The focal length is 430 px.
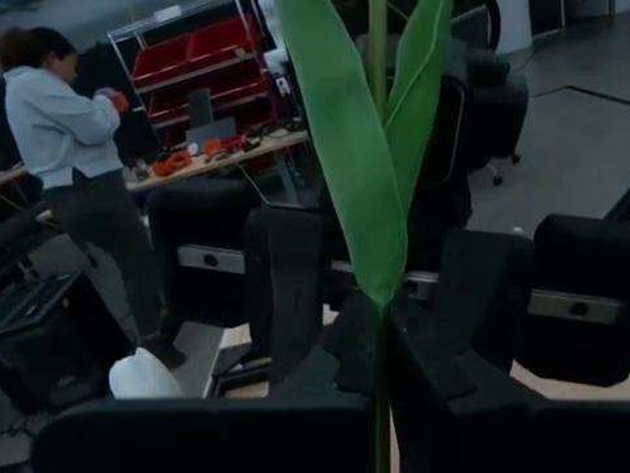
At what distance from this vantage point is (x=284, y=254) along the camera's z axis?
0.480 feet

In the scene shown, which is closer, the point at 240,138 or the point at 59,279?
the point at 59,279

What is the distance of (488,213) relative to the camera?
2474 millimetres

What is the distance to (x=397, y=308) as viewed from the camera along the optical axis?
0.304ft

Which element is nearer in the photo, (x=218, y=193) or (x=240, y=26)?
(x=218, y=193)

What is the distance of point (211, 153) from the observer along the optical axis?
2.593 metres

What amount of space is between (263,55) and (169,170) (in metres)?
1.334

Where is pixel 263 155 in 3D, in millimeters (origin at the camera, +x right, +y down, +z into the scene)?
(-312, -493, 2640)

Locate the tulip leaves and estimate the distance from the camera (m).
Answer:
[358,145], 0.105 m

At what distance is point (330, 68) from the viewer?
0.344 ft

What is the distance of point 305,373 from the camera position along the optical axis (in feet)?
0.213

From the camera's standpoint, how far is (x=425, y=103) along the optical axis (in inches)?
4.42

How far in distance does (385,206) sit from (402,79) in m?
0.036

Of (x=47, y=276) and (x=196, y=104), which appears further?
(x=196, y=104)

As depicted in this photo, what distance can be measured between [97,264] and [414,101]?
3.734m

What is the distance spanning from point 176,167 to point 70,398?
4.233 feet

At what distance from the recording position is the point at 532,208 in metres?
2.370

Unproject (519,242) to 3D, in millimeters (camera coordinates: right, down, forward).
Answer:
(67, 2, 135)
